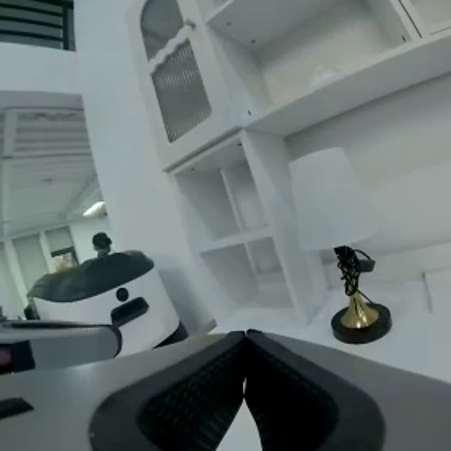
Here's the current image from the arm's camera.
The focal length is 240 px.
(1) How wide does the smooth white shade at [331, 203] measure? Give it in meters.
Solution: It measures about 0.129 m.
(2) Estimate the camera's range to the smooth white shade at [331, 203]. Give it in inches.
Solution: About 16.2 in from the camera.
